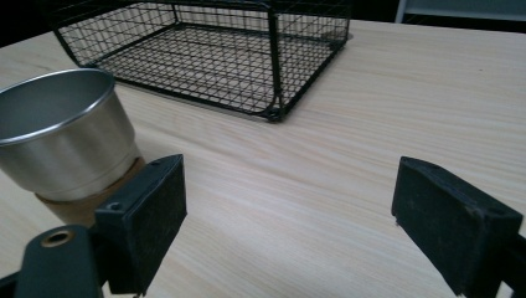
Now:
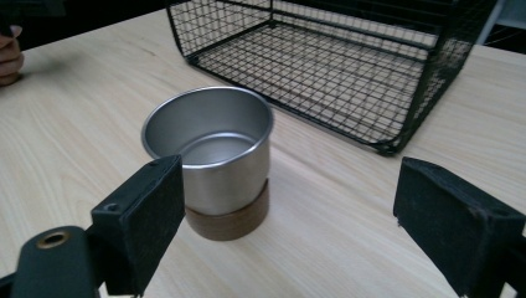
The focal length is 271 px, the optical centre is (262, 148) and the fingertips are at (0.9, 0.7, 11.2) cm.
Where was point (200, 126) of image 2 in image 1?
[55, 113]
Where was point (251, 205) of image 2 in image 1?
[120, 180]
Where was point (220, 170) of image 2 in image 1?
[60, 136]
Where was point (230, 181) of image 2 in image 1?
[82, 149]
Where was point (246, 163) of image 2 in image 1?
[88, 125]
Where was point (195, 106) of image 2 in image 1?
[43, 94]
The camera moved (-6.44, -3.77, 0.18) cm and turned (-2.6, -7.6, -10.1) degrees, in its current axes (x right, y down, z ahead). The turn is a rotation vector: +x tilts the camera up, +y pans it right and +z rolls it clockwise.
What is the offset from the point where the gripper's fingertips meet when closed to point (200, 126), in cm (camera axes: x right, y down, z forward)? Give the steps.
In image 1: (55, 113)
Lens distortion: small
Without the rotation = (55, 113) rotated by (2.6, 7.6, 10.1) degrees = (115, 74)
Parallax in x = 115 - 200 = -85 px
Pixels from centre = 115 - 262 = -147 px
Depth = (focal length × move right - pixels from centre × move ahead) / parallax = (271 × (-6.44) - (-147) × 0.18) / (-85) = (-1745.24 - (-26.46)) / (-85) = -1718.78 / (-85) = 20.2 cm
Right of the camera = (x - centre x) × depth / focal length = (200 - 262) × 20.2 / 271 = -4.6 cm
Down from the camera = (y - centre y) × depth / focal length = (126 - 148) × 20.2 / 271 = -1.6 cm
From the fingertips = (right, down, depth) - fingertips = (-4.6, -1.6, 20.2) - (0.9, 0.7, 11.2) = (-5.5, -2.3, 9.0) cm
Is that point where the fingertips would close? no
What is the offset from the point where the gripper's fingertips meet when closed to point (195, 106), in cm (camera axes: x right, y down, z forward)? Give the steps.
In image 1: (43, 94)
Lens distortion: small
Without the rotation = (43, 94) rotated by (2.6, 7.6, 10.1) degrees = (107, 55)
Parallax in x = 107 - 195 = -88 px
Pixels from centre = 107 - 262 = -155 px
Depth = (focal length × move right - pixels from centre × move ahead) / parallax = (271 × (-6.44) - (-155) × 0.18) / (-88) = (-1745.24 - (-27.9)) / (-88) = -1717.34 / (-88) = 19.5 cm
Right of the camera = (x - centre x) × depth / focal length = (195 - 262) × 19.5 / 271 = -4.8 cm
Down from the camera = (y - centre y) × depth / focal length = (106 - 148) × 19.5 / 271 = -3.0 cm
From the fingertips = (right, down, depth) - fingertips = (-4.8, -3.0, 19.5) - (0.9, 0.7, 11.2) = (-5.7, -3.7, 8.3) cm
Is that point where the fingertips would close? no
